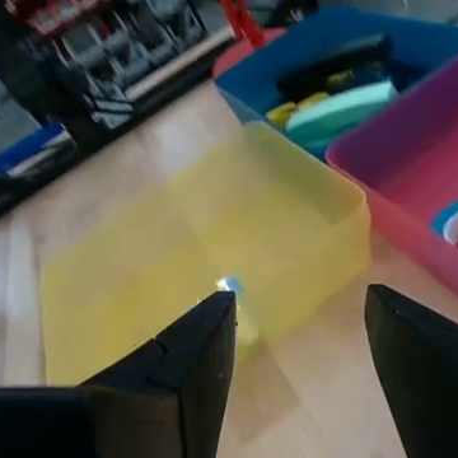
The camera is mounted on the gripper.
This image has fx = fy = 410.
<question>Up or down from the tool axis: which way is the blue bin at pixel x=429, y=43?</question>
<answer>up</answer>
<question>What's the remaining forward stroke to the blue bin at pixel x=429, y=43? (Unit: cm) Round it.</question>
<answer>35</answer>
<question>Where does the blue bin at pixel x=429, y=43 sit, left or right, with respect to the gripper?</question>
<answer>right</answer>
